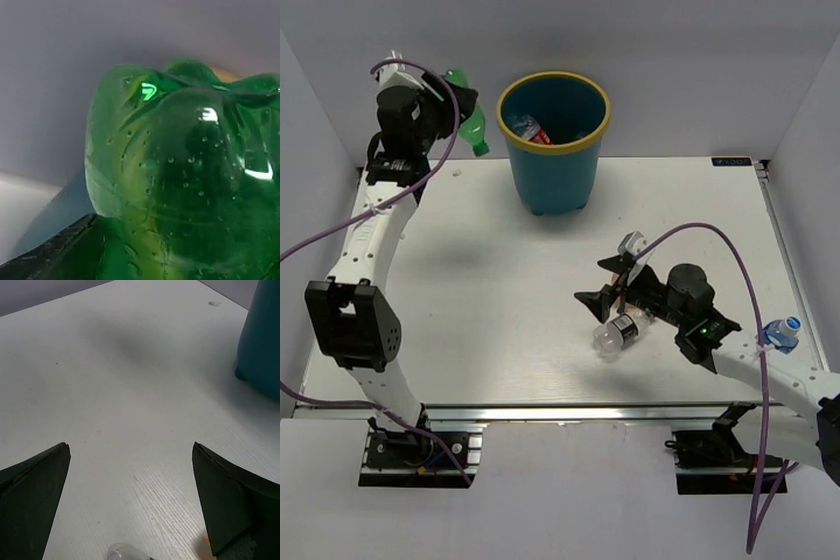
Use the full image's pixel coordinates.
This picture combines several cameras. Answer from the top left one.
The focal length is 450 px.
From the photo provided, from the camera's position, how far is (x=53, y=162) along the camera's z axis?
52.3 centimetres

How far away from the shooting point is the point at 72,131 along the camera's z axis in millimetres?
480

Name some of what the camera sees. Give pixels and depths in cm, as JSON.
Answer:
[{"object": "green plastic bottle", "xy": [204, 185], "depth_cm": 10.8}]

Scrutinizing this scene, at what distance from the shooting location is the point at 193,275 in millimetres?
114

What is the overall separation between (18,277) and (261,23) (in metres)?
0.326

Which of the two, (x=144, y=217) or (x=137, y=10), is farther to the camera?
(x=137, y=10)

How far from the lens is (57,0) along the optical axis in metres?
0.347

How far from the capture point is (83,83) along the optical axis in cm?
42.3

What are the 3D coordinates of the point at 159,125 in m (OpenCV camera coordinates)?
(0.005, -0.003, 0.113)

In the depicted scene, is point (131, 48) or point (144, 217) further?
point (131, 48)

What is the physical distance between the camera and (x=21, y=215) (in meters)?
0.526

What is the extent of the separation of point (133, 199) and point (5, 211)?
0.434 metres

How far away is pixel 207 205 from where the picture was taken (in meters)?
0.108

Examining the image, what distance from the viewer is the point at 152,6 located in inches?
13.89

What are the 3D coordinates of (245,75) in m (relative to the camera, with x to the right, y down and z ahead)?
(0.100, -0.061, 0.419)

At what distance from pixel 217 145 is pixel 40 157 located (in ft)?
1.405

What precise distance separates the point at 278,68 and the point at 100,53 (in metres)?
0.163

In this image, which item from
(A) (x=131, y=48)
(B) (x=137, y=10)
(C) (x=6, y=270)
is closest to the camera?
(C) (x=6, y=270)
